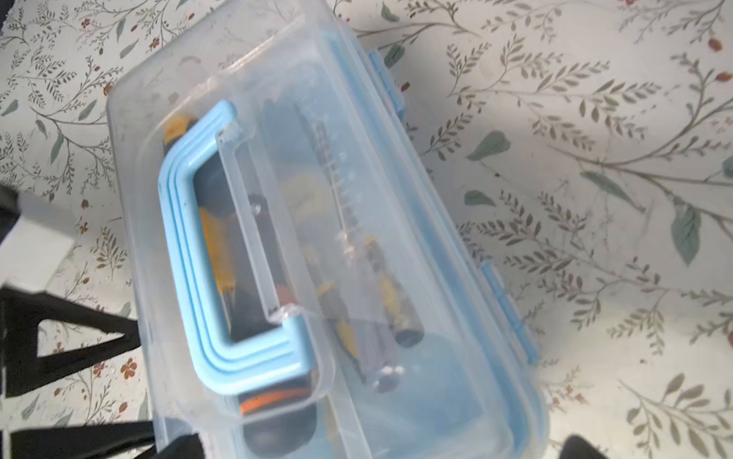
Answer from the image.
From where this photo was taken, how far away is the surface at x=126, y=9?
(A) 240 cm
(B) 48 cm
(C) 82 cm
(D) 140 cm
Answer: (B) 48 cm
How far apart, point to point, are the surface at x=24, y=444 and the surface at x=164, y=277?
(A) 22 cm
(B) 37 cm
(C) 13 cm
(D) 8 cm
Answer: (D) 8 cm
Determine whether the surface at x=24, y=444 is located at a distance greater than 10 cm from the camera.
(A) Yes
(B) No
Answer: (A) Yes
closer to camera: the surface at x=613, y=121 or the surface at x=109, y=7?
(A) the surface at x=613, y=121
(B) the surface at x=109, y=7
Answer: (A) the surface at x=613, y=121
